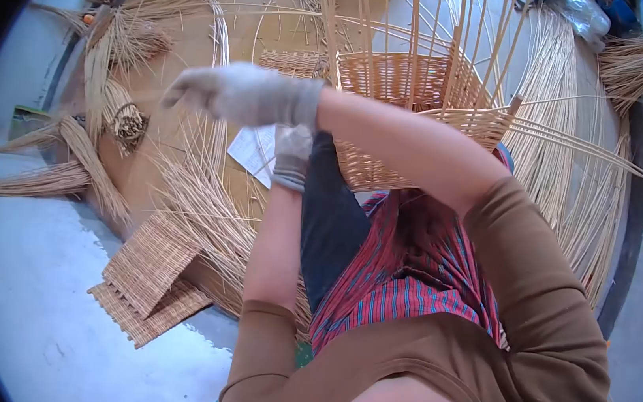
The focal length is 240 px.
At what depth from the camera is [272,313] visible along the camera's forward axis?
0.336 meters

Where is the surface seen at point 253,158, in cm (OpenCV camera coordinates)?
(-25.8, -16.2, 88.6)

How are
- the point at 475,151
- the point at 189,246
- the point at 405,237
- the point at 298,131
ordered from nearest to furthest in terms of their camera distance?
the point at 475,151
the point at 298,131
the point at 405,237
the point at 189,246

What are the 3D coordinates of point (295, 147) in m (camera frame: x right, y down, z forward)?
(-0.039, -0.079, 0.355)

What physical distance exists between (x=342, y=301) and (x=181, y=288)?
79.7cm

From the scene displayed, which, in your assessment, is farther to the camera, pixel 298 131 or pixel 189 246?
pixel 189 246

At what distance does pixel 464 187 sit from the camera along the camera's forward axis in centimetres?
20.9

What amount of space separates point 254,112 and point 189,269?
0.975 m

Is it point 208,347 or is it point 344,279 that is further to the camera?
point 208,347

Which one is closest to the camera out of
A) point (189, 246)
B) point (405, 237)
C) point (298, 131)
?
point (298, 131)

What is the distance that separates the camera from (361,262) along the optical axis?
0.456 m

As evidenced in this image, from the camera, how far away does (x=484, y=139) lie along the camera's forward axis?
14.13 inches

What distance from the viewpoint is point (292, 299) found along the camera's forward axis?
370mm

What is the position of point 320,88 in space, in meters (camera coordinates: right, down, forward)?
(-0.002, -0.104, 0.208)

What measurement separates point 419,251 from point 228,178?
739 mm

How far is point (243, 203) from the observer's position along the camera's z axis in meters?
0.892

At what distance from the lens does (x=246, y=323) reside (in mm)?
316

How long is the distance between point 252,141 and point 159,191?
0.511 m

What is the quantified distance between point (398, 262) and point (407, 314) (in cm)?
17.3

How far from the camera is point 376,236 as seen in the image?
1.652 ft

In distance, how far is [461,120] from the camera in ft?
1.092

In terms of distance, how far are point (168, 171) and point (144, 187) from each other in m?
0.232

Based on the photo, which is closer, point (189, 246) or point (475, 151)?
point (475, 151)
